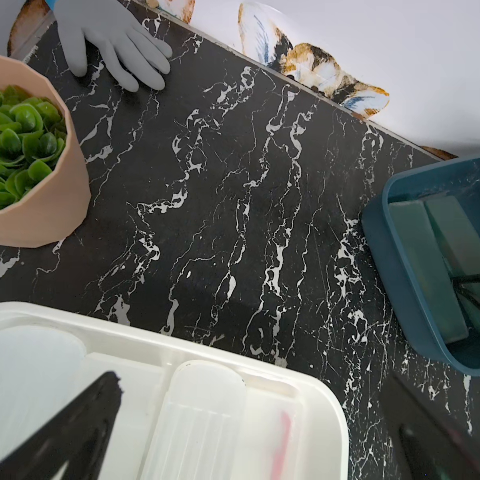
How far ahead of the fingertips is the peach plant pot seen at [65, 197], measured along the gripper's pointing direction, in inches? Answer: Close to 6 in.
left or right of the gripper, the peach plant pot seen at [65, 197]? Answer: Going by the photo, left.
